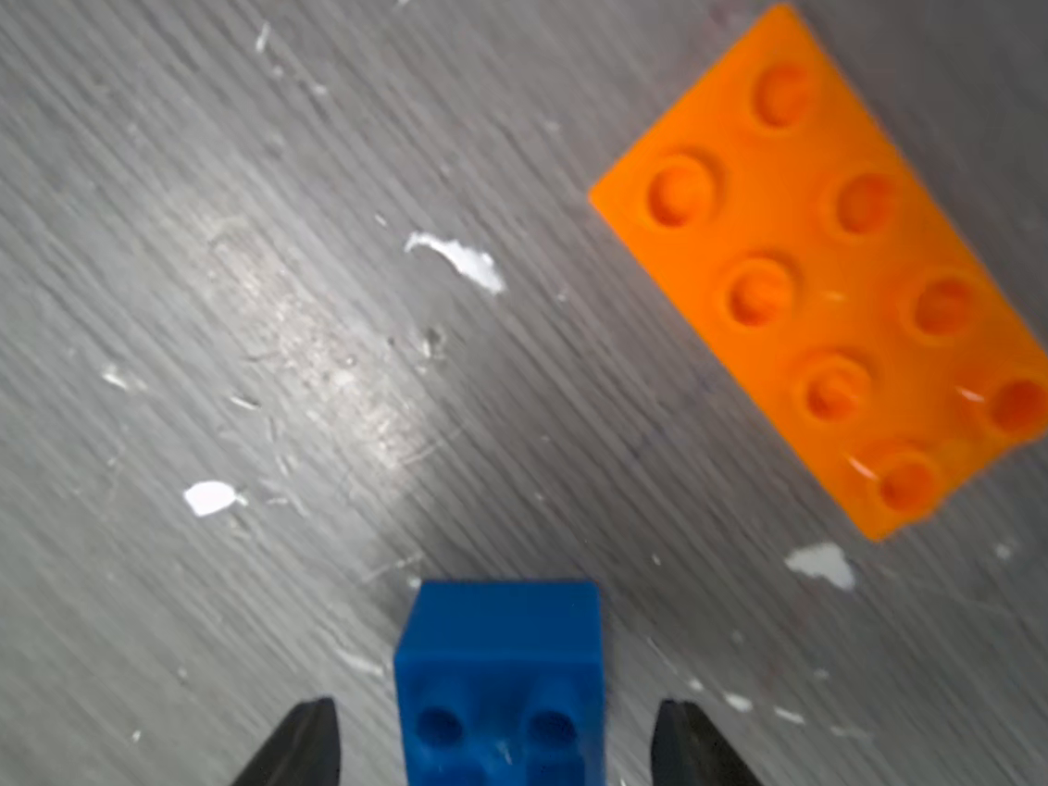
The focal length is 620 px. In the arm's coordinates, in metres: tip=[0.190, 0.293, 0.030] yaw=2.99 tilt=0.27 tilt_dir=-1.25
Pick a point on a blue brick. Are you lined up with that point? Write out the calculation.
Blue brick: pixel (501, 722)
Spot straight below the gripper: (522, 730)
Offset right in the picture ≈ -0.003 m
Offset up in the picture ≈ 0.005 m
Picture right, in the arm's axes = (cos(yaw), sin(yaw)) = (cos(2.99), sin(2.99)) = (-0.989, 0.151)
Picture up, in the arm's axes = (-sin(yaw), cos(yaw)) = (-0.151, -0.989)
Move = offset right · picture right + offset up · picture up = -0.003 · (-0.989, 0.151) + 0.005 · (-0.151, -0.989) = (0.002, -0.005) m
Goal = tip + move = (0.190, 0.293) + (0.002, -0.005) = (0.192, 0.288) m
Length of the move = √(0.002² + (-0.005)²) = 0.005 m
Lined up (within 0.02 m)? 0.005 < 0.02, so yes
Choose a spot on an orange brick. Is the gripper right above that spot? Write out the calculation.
Orange brick: pixel (833, 268)
Spot straight below the gripper: (522, 730)
Offset right in the picture ≈ 0.039 m
Offset up in the picture ≈ 0.066 m
Picture right, in the arm's axes = (cos(yaw), sin(yaw)) = (cos(2.99), sin(2.99)) = (-0.989, 0.151)
Picture up, in the arm's axes = (-sin(yaw), cos(yaw)) = (-0.151, -0.989)
Move = offset right · picture right + offset up · picture up = 0.039 · (-0.989, 0.151) + 0.066 · (-0.151, -0.989) = (-0.049, -0.059) m
Goal = tip + move = (0.190, 0.293) + (-0.049, -0.059) = (0.141, 0.234) m
Length of the move = √((-0.049)² + (-0.059)²) = 0.077 m
Lined up (within 0.02 m)? 0.077 ≥ 0.02, so no
